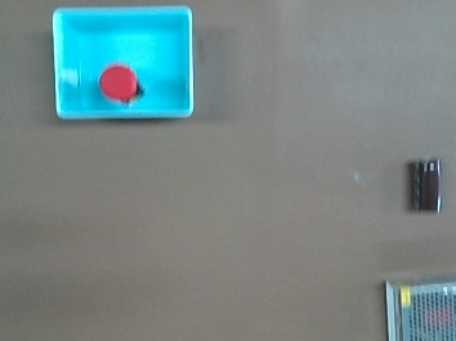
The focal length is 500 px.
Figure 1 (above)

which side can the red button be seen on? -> Left.
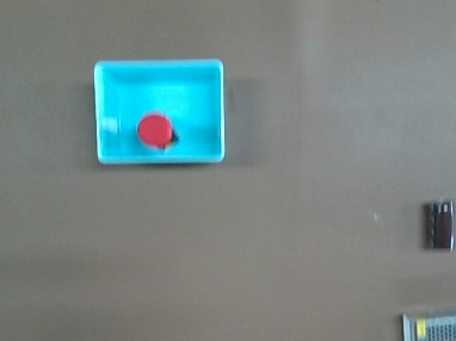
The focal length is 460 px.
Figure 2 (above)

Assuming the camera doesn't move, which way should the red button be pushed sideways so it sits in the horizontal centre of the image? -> Right.
